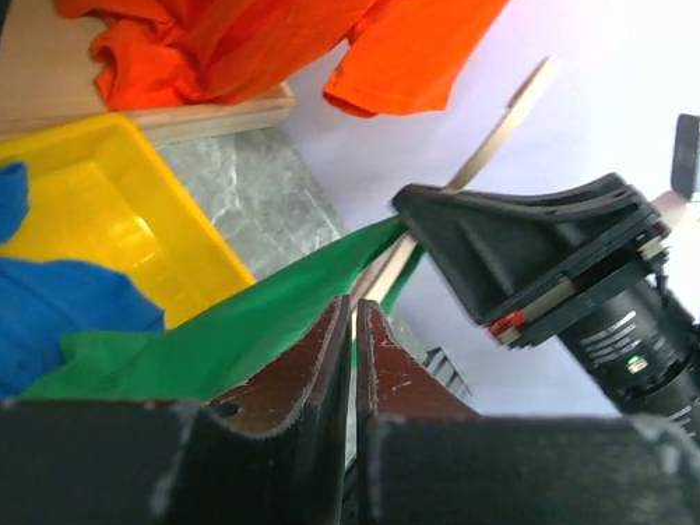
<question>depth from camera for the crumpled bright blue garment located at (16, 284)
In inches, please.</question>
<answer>Around 16.8 in</answer>
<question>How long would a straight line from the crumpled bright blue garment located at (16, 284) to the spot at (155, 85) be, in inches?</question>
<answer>Around 12.2 in</answer>
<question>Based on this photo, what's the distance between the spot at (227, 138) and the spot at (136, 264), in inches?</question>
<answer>Around 9.8 in</answer>
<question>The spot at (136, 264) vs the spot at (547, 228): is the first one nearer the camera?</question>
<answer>No</answer>
